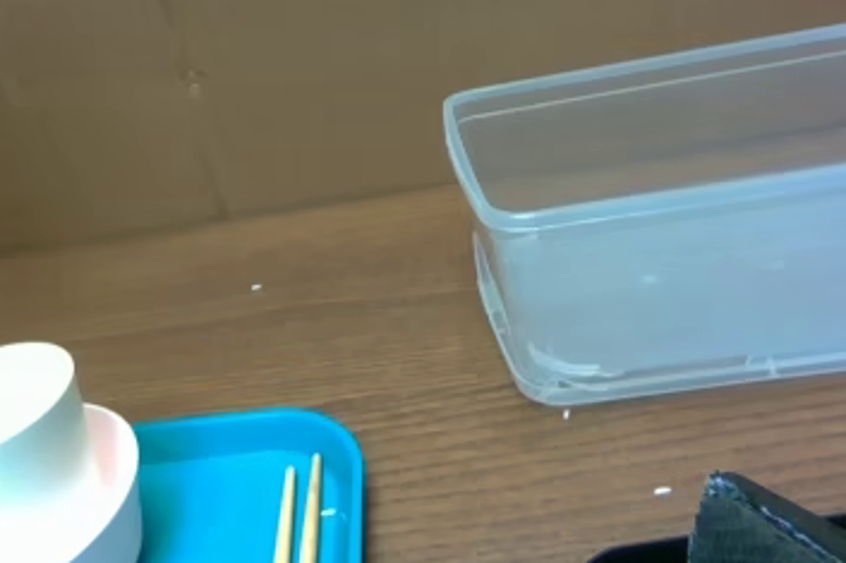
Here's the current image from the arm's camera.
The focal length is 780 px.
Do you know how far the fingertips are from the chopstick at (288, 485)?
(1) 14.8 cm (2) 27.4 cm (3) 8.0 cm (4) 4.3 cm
(2) 27.4 cm
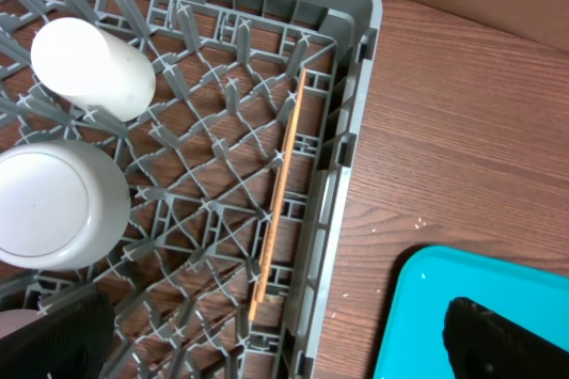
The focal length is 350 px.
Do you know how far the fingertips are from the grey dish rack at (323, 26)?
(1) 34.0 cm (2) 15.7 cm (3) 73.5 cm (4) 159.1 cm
(1) 34.0 cm
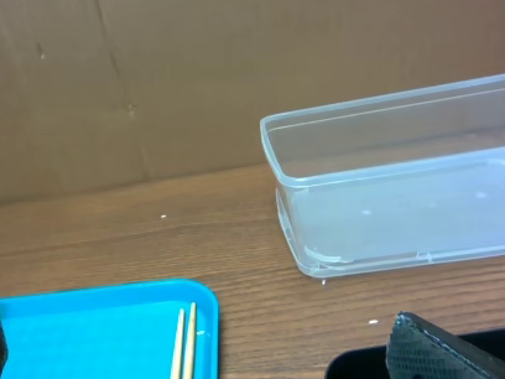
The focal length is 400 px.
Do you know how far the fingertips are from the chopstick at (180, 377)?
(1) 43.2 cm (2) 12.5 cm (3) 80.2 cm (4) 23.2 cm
(4) 23.2 cm
